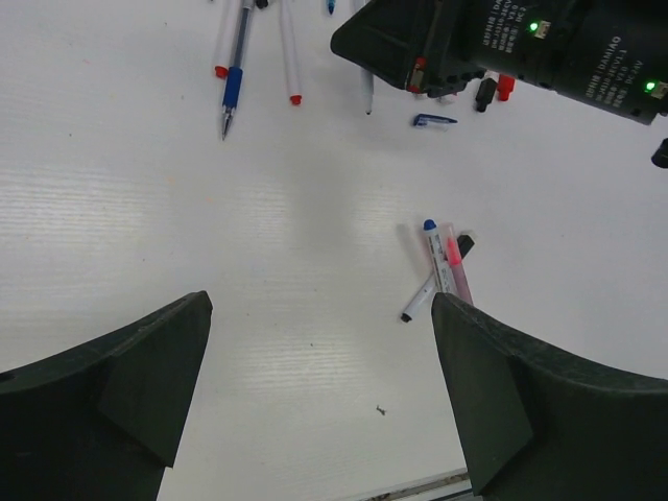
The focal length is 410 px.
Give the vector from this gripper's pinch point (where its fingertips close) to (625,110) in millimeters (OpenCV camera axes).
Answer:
(145, -86, 45)

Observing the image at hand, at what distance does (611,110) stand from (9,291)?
35.2 centimetres

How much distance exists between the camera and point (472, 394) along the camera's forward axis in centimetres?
11.1

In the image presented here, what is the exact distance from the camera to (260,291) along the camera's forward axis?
314mm

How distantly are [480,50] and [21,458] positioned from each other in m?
0.247

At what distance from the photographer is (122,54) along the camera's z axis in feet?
0.897

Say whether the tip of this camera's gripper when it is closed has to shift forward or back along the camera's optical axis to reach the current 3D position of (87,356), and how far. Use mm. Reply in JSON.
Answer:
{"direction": "back", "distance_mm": 61}

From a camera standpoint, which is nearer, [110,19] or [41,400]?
[41,400]

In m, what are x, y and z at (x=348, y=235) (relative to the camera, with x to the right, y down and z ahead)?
(0.009, -0.018, 0.347)

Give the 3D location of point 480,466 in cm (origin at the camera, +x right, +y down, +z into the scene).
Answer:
(3.7, 5.4, 10.4)

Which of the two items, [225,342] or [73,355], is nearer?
[73,355]

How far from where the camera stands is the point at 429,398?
15.09 inches

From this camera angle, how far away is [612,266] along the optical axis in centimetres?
50.5

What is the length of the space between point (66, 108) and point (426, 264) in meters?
0.303

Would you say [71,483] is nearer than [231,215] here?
Yes

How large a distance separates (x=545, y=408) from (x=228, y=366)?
26.6cm

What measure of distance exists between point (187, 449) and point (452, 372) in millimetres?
239

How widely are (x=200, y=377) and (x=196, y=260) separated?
85mm

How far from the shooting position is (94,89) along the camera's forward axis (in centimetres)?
26.6

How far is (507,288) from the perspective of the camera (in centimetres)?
42.7

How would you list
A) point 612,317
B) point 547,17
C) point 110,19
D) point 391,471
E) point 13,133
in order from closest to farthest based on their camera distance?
1. point 547,17
2. point 13,133
3. point 110,19
4. point 391,471
5. point 612,317

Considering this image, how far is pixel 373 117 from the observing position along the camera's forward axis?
357 mm

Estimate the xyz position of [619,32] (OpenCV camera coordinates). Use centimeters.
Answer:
(12.4, -9.8, 17.7)

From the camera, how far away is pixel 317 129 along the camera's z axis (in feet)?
1.099

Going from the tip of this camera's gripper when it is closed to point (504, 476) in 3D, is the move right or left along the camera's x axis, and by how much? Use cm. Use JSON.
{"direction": "right", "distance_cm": 4.3}

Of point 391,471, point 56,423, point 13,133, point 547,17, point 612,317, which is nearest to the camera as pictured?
point 56,423

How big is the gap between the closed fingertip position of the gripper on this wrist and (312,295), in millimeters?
184
